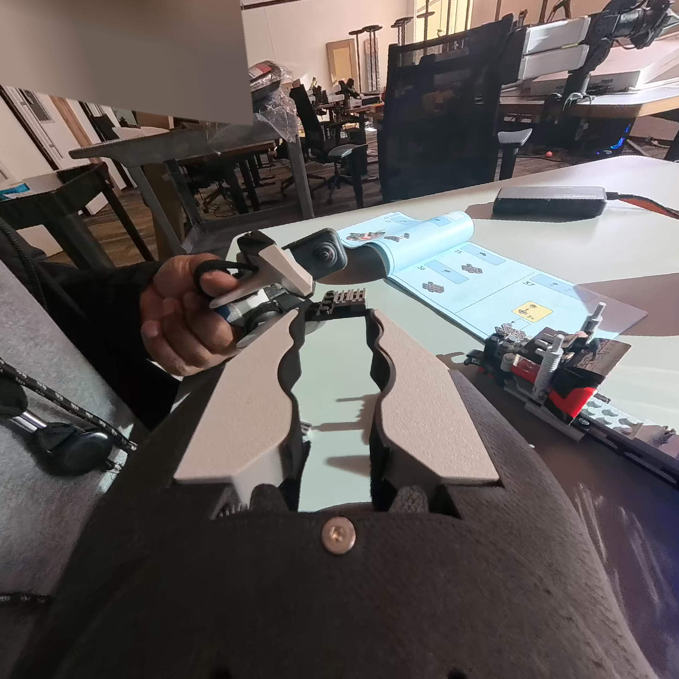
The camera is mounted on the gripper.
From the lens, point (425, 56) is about 108.3 cm away.
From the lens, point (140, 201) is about 450.6 cm away.
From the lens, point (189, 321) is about 21.1 cm away.
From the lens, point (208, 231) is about 222.3 cm away.
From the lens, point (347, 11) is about 499.5 cm away.
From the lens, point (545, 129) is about 103.4 cm away.
